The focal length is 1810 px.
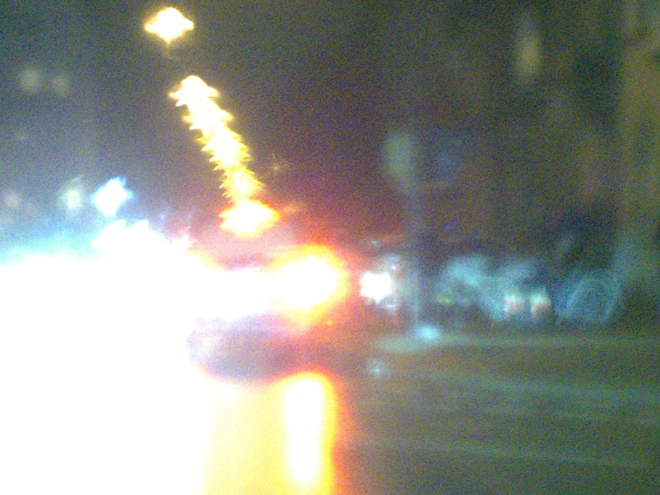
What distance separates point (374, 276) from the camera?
31017 millimetres

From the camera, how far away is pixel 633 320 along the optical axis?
28832mm

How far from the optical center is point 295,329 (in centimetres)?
2356

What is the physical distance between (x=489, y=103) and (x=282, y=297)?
1467 inches

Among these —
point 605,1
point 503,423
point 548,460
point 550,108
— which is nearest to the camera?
point 548,460

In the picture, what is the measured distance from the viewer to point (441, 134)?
87.4ft

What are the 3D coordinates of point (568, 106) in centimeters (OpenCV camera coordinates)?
(577, -340, 4399)

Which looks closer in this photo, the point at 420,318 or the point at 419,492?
the point at 419,492

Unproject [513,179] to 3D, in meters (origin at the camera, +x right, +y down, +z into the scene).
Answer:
(6.02, -2.23, 59.43)

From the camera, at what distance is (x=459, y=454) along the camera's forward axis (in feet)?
42.0

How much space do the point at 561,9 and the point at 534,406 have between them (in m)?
36.7

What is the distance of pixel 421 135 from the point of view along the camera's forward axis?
2663 centimetres

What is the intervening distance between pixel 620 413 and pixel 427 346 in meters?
9.03

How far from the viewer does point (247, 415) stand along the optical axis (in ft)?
76.8

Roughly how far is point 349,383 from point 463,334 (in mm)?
4502

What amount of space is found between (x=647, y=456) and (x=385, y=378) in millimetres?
18340

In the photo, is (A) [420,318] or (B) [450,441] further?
(A) [420,318]

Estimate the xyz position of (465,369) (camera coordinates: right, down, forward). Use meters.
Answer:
(1.55, 1.40, 20.90)

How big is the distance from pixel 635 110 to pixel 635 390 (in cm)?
2396

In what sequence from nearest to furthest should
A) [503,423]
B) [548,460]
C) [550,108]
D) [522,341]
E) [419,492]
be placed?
[419,492] < [548,460] < [503,423] < [522,341] < [550,108]

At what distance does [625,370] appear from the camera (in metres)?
19.2

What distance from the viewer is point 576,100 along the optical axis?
43.8 m

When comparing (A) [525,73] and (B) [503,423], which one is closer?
(B) [503,423]
